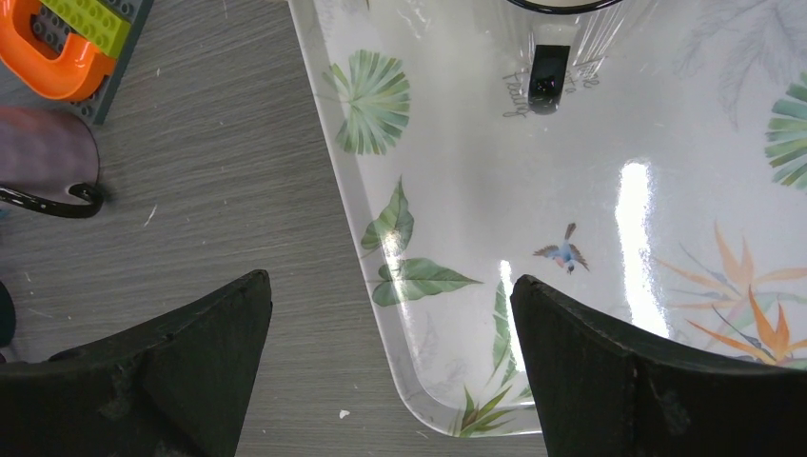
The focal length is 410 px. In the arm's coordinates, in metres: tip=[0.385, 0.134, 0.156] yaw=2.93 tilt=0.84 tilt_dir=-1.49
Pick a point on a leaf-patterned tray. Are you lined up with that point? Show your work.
Leaf-patterned tray: pixel (629, 197)
Spot straight below the gripper: (456, 245)
Gap right in the image ≈ 0.103 m
Gap up in the image ≈ 0.032 m
Image right, in the arm's axes = (cos(yaw), sin(yaw)) = (cos(2.93), sin(2.93)) = (-0.978, 0.210)
Image up, in the arm's axes = (-sin(yaw), cos(yaw)) = (-0.210, -0.978)
Move = gap right * image right + gap up * image up = 0.103 * (-0.978, 0.210) + 0.032 * (-0.210, -0.978) = (-0.107, -0.010) m
Target = tip + move = (0.385, 0.134) + (-0.107, -0.010) = (0.278, 0.124) m
Distance to move = sqrt((-0.107)^2 + (-0.010)^2) = 0.107 m
Lined up (within 0.02 m)? 0.107 >= 0.02, so no
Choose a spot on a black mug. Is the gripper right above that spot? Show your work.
Black mug: pixel (556, 33)
Spot straight below the gripper: (456, 245)
Gap right in the image ≈ 0.060 m
Gap up in the image ≈ 0.129 m
Image right, in the arm's axes = (cos(yaw), sin(yaw)) = (cos(2.93), sin(2.93)) = (-0.978, 0.210)
Image up, in the arm's axes = (-sin(yaw), cos(yaw)) = (-0.210, -0.978)
Move = gap right * image right + gap up * image up = 0.060 * (-0.978, 0.210) + 0.129 * (-0.210, -0.978) = (-0.086, -0.114) m
Target = tip + move = (0.385, 0.134) + (-0.086, -0.114) = (0.299, 0.020) m
Distance to move = sqrt((-0.086)^2 + (-0.114)^2) = 0.143 m
Lined up (within 0.02 m)? 0.143 >= 0.02, so no
